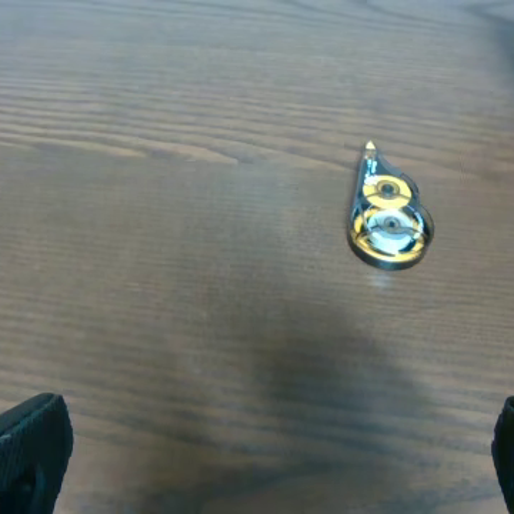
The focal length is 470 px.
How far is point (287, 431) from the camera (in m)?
0.201
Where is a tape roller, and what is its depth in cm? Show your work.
Position in the image: (391, 226)
Opposite edges: (353, 200), (428, 215)
Size in pixels = √((428 − 353)² + (215 − 200)²) = 76 px
True size ≈ 4.4 cm
Depth = focal length × true size ÷ size in pixels = 470 × 4.4 ÷ 76 = 27.2 cm
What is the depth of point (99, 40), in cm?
39.0
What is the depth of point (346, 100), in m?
0.349
